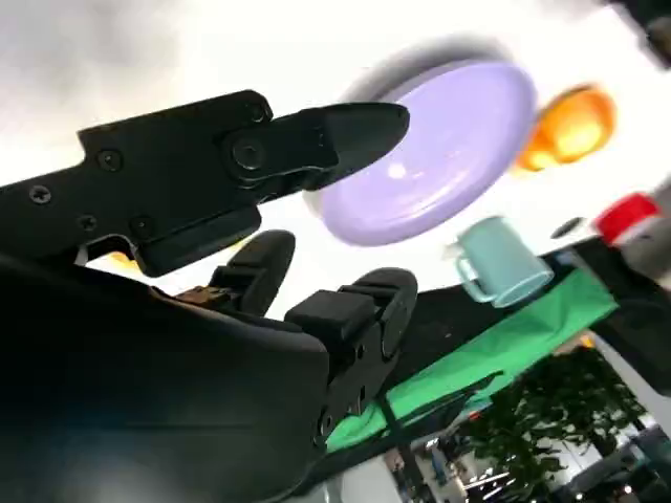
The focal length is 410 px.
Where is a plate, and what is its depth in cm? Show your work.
Position in the image: (439, 157)
Opposite edges: (364, 245), (502, 62)
Size in the image = sqrt((502 - 364)^2 + (245 - 62)^2) = 229 px
Actual size ≈ 18.5 cm
Depth = focal length * actual size / size in the image = 410 * 18.5 / 229 = 33.1 cm
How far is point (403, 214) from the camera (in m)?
0.406
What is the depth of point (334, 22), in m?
0.229
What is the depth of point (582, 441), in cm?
380.9
